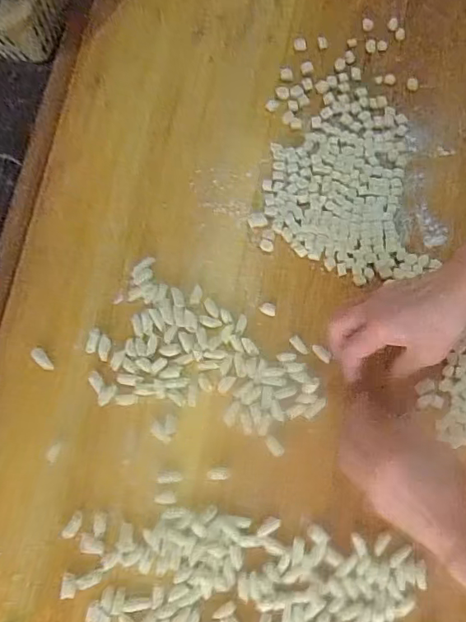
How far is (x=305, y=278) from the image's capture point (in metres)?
0.51

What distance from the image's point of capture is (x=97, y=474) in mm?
487

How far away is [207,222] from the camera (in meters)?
0.54

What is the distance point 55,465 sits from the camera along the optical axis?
1.628 ft

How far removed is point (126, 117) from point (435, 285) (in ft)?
1.26

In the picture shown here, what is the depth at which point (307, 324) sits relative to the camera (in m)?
0.49

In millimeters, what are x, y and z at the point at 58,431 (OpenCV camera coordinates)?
(-147, 110, 504)

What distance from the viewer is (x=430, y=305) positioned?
36.7cm

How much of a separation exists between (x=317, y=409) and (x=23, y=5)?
482 mm

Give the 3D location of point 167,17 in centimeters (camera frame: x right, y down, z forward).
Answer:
(-6.0, -31.7, 59.6)

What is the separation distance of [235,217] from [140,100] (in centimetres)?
16.5

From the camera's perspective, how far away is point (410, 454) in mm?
371

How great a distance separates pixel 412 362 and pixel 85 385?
0.30 metres

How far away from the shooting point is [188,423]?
482mm

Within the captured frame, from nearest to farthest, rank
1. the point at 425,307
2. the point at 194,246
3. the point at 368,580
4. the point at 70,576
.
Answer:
the point at 425,307, the point at 368,580, the point at 70,576, the point at 194,246

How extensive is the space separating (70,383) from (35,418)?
1.62 inches

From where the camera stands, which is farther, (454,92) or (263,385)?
(454,92)

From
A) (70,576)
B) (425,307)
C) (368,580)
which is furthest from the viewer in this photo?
(70,576)

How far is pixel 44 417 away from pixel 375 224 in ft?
1.18

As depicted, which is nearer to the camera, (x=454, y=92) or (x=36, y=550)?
(x=36, y=550)

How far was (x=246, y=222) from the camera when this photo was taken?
531 millimetres

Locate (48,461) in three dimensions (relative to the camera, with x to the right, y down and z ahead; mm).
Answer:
(-153, 136, 498)

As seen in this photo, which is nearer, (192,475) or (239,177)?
(192,475)
